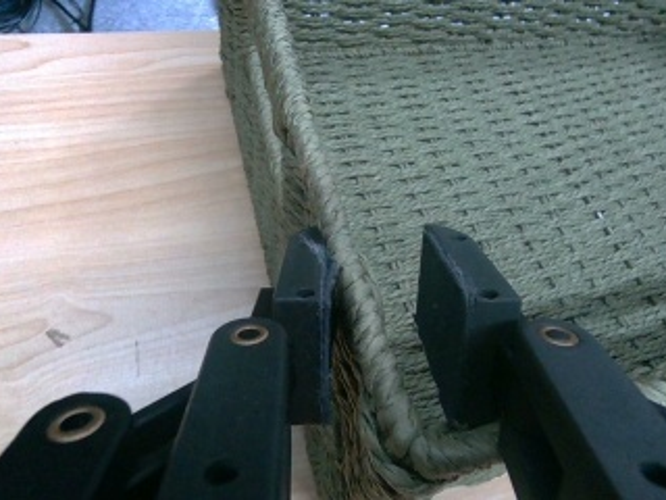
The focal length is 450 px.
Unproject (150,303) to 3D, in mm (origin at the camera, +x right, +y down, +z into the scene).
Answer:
(-80, 23, 199)

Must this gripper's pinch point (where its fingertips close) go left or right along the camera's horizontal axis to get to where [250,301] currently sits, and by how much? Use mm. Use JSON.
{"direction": "left", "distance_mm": 47}

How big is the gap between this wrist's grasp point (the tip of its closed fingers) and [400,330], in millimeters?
97

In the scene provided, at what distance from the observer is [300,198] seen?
0.141 m

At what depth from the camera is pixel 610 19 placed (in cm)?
34.5

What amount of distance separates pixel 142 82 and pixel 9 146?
0.079m

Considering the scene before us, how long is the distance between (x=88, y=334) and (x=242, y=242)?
0.077 metres

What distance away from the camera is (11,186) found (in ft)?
0.723

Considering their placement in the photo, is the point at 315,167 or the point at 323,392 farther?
the point at 315,167

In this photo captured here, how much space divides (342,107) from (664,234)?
0.654ft

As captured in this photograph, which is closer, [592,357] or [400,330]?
[592,357]

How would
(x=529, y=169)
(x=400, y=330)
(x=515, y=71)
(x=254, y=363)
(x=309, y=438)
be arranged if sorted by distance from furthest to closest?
(x=515, y=71) → (x=529, y=169) → (x=400, y=330) → (x=309, y=438) → (x=254, y=363)

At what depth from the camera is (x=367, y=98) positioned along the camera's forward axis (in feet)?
0.913

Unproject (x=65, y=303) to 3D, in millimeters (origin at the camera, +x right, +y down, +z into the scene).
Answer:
(-115, 23, 194)

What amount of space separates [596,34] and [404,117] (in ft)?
0.656

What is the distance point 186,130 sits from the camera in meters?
0.253

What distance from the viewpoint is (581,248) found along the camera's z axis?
0.790ft

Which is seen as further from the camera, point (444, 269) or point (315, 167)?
point (315, 167)

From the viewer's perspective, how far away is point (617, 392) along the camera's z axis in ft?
0.200

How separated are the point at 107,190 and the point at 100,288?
55 millimetres

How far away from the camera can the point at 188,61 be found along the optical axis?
282mm

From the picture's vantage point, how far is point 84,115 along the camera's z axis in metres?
0.249

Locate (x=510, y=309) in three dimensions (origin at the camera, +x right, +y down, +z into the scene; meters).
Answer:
(0.031, 0.010, 0.078)

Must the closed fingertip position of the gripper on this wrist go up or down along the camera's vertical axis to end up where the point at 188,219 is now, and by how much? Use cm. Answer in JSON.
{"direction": "up", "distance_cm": 2.2}

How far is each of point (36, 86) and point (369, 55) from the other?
0.661 feet

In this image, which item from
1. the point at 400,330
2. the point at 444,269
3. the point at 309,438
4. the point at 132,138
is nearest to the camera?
the point at 444,269

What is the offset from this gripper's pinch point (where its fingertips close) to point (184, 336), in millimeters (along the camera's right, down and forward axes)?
(-74, 29, 80)
